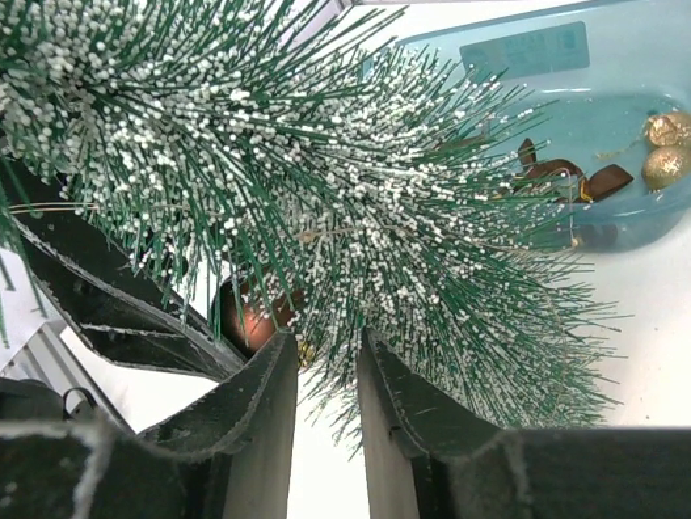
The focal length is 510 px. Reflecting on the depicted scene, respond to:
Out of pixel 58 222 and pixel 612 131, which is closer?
pixel 58 222

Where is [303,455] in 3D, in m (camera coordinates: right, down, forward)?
(-0.036, 0.168, 0.432)

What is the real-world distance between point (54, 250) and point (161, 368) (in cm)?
6.5

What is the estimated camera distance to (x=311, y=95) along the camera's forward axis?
0.403 ft

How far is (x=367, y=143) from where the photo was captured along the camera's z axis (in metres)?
0.133

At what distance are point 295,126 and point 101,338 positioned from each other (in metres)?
0.142

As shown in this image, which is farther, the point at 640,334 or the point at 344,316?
the point at 640,334

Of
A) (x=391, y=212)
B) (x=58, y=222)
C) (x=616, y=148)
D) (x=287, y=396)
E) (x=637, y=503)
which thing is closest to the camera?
(x=637, y=503)

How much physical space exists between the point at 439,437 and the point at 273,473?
0.031 meters

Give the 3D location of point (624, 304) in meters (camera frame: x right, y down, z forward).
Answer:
(0.210, 0.034, 0.390)

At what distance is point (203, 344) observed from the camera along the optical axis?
19.0cm

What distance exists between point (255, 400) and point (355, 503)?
34.3 centimetres

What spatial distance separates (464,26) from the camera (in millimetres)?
550

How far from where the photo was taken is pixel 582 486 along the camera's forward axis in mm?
31

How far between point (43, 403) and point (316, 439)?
0.251 meters

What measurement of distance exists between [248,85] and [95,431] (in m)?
0.096

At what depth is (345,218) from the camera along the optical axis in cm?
13.9

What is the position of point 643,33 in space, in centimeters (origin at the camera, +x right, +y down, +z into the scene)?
(26.5, -20.1, 46.9)

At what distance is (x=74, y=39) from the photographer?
0.315 feet

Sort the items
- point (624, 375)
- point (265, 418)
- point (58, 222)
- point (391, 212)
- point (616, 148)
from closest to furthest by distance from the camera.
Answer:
point (265, 418) → point (391, 212) → point (58, 222) → point (624, 375) → point (616, 148)

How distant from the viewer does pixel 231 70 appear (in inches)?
4.39

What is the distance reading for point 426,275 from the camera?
15.4 cm
